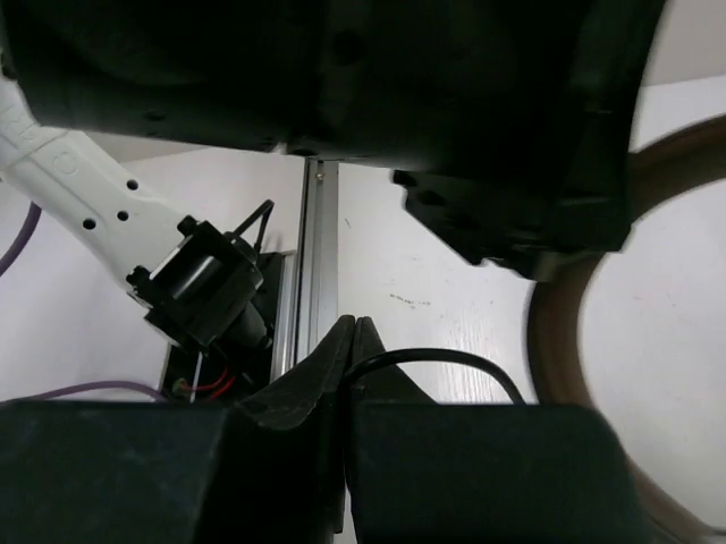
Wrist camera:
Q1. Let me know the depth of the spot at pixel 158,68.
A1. Depth: 7.4 centimetres.

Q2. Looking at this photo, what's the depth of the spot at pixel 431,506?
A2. 2.9 centimetres, roughly.

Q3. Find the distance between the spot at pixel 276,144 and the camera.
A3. 9.5 centimetres, roughly.

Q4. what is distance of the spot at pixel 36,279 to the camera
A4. It's roughly 52.3 centimetres from the lens.

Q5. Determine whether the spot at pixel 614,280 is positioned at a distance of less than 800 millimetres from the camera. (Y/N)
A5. Y

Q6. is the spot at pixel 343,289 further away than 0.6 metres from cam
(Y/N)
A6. N

